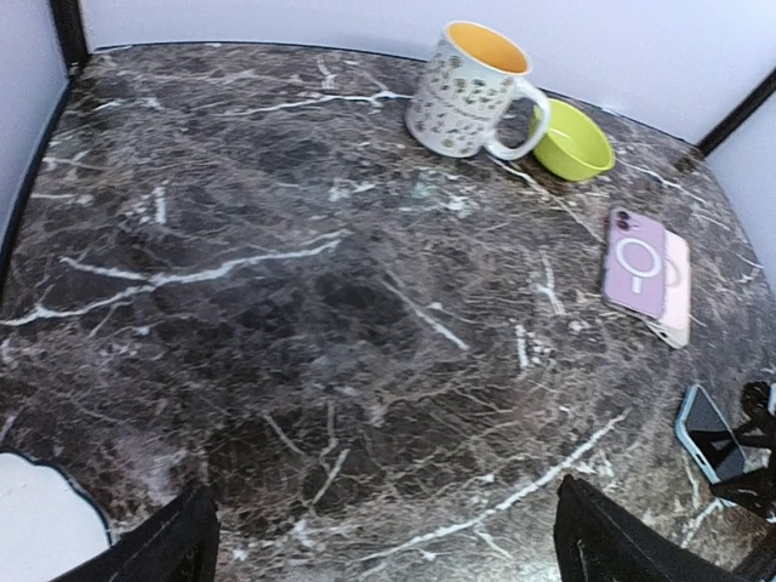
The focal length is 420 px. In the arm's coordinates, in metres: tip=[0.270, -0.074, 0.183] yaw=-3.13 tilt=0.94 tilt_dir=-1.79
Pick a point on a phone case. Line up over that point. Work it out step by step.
Phone case: pixel (672, 326)
Spot straight below the gripper: (305, 500)
Gap right in the image ≈ 0.359 m
Gap up in the image ≈ 0.139 m
Image right, in the arm's axes = (cos(yaw), sin(yaw)) = (cos(-3.13), sin(-3.13)) = (-1.000, -0.012)
Image up, in the arm's axes = (-sin(yaw), cos(yaw)) = (0.012, -1.000)
Move = gap right · image right + gap up · image up = 0.359 · (-1.000, -0.012) + 0.139 · (0.012, -1.000) = (-0.357, -0.143) m
New position = tip + move = (0.270, -0.074) + (-0.357, -0.143) = (-0.087, -0.217) m
Distance to move = √((-0.357)² + (-0.143)²) = 0.385 m
Already lined up (within 0.02 m)? 0.385 ≥ 0.02, so no
